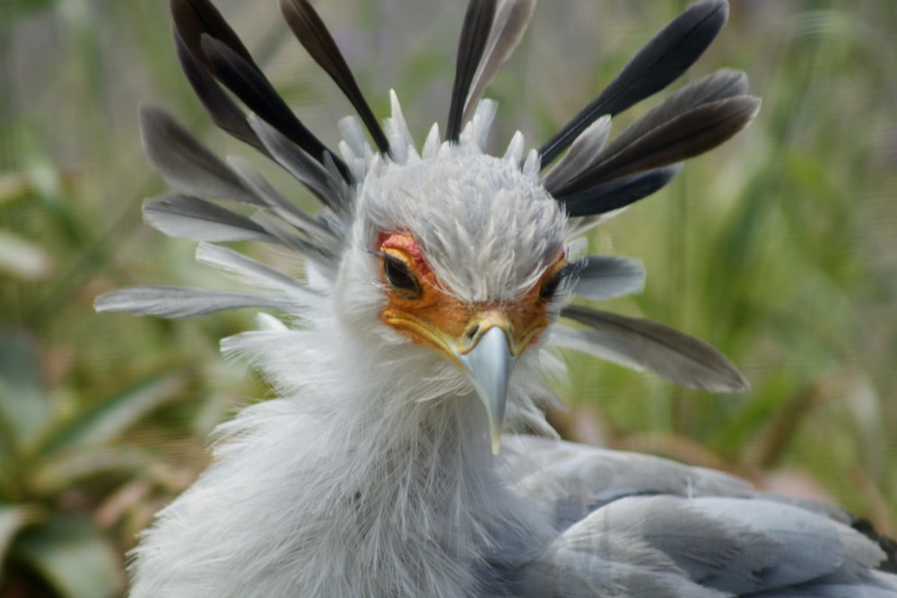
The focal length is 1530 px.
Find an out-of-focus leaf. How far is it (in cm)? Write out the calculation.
Location: (113, 414)
Endpoints: (43, 452), (179, 378)
Size in pixels = sqrt((179 - 43)^2 + (452 - 378)^2) = 155 px
True size: about 8.0 cm
Depth = focal length * true size / size in pixels = 1530 * 8.0 / 155 = 79.0 cm
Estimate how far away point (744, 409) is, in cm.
87.9
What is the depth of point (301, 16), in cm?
54.7
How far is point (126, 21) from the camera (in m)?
0.920
